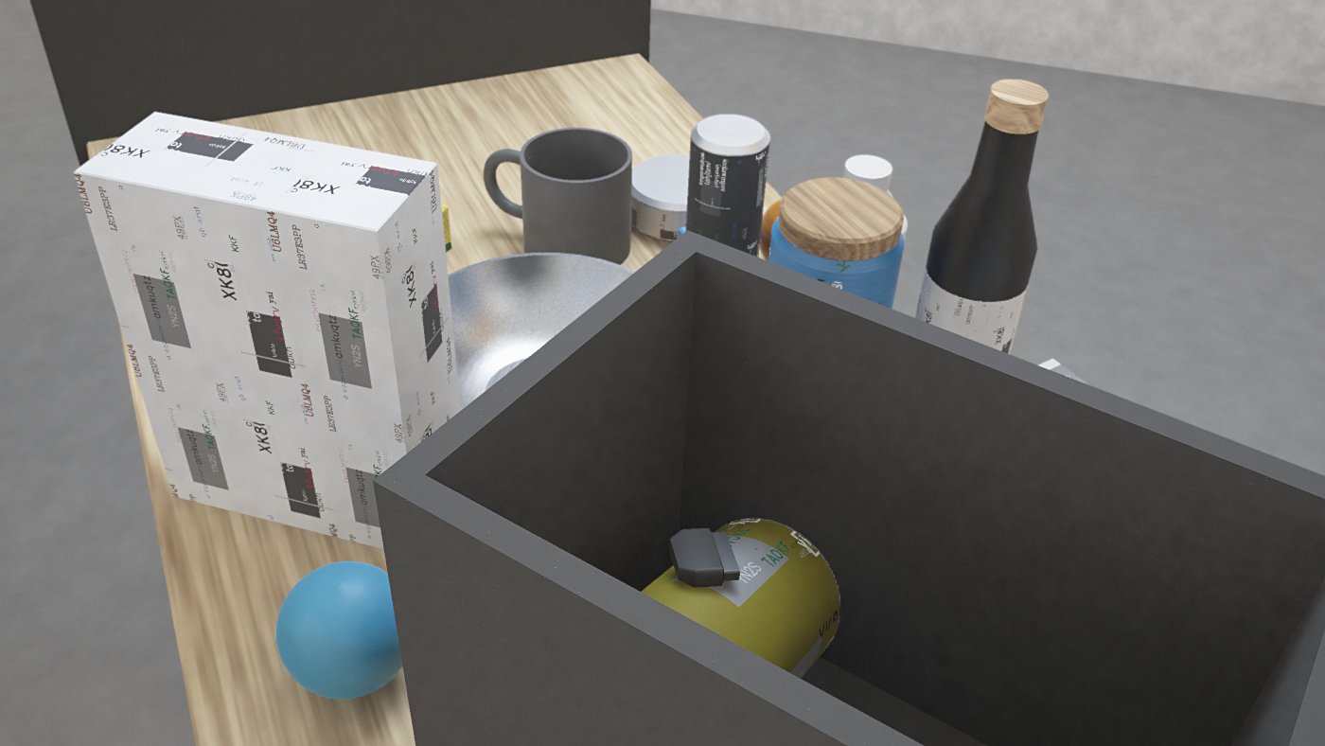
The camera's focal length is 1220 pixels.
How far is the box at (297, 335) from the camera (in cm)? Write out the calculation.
Real size ≈ 17.6 cm
Edges: (114, 302), (456, 364)
Apparent size = √((456 − 114)² + (364 − 302)²) = 348 px
Depth = focal length × real size ÷ apparent size = 1220 × 17.6 ÷ 348 = 61.7 cm
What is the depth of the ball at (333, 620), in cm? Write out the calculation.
Real size ≈ 6.3 cm
Edges: (325, 566), (346, 697)
Apparent size = √((346 − 325)² + (697 − 566)²) = 133 px
Depth = focal length × real size ÷ apparent size = 1220 × 6.3 ÷ 133 = 57.8 cm
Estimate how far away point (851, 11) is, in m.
3.333
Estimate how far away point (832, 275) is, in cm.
69.2
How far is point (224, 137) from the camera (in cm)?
60.9
